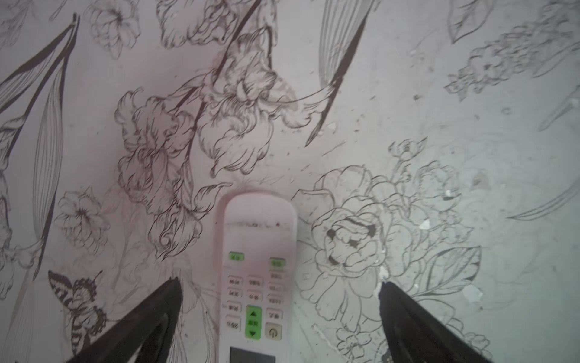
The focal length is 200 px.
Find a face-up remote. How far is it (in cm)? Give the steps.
Position in the image: (260, 220)
Endpoints: (221, 276), (292, 280)
Span in the image = √((292 − 221)² + (280 − 276)²) = 71 px
Real span ≈ 5.3 cm
Depth = focal length × real span ÷ span in the image = 200 × 5.3 ÷ 71 = 14.9 cm
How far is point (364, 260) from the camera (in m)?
0.151
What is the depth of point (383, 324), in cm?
9.3
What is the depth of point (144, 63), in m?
0.182
